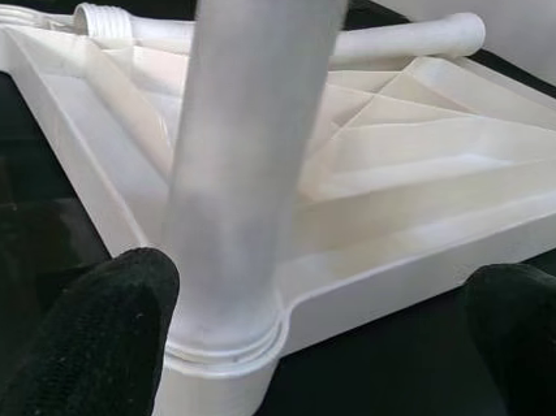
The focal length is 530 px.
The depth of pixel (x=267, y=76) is five inches.
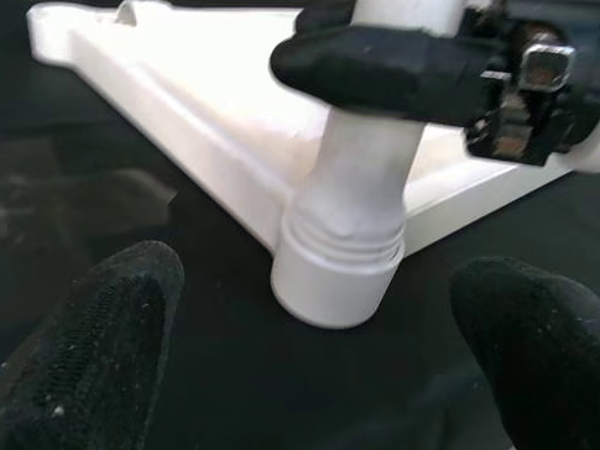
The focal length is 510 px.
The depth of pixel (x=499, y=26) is five inches.
